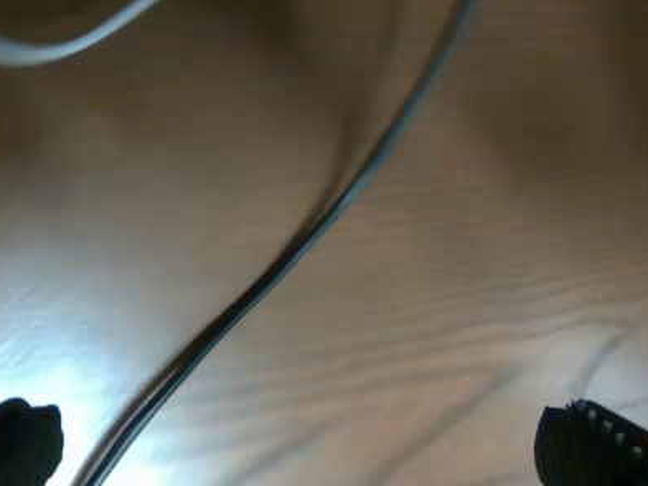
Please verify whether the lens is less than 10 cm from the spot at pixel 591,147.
No.
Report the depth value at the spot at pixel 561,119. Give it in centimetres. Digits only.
25.6
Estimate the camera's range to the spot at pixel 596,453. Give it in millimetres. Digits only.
86
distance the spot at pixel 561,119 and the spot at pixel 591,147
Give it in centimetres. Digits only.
2.7
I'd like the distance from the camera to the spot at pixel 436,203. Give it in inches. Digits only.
9.0
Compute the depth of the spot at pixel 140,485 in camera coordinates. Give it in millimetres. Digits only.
188
